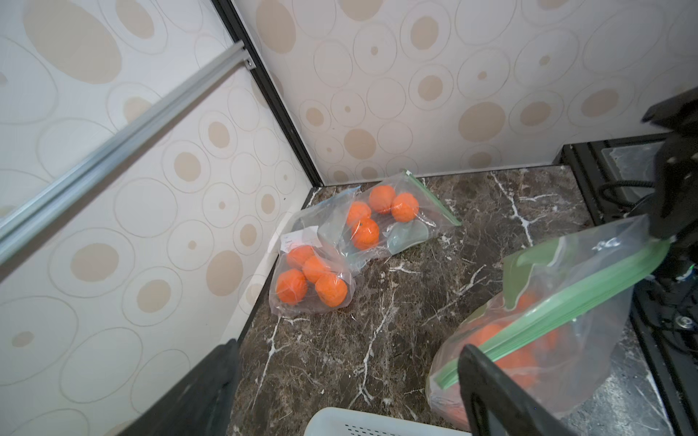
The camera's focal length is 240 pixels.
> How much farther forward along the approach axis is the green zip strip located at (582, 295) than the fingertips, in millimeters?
Around 86 mm.
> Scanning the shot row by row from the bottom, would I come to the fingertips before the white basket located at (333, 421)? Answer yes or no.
No.
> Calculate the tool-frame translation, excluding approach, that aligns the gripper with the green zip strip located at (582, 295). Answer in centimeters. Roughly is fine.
Right by 19 cm and down by 5 cm.
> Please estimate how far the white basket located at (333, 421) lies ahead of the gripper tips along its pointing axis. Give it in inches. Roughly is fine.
Around 5 in.
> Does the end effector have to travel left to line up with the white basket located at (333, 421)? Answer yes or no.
Yes.
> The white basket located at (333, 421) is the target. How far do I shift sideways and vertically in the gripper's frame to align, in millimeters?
Left by 18 mm and down by 294 mm.
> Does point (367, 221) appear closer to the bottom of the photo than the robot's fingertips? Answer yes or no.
No.
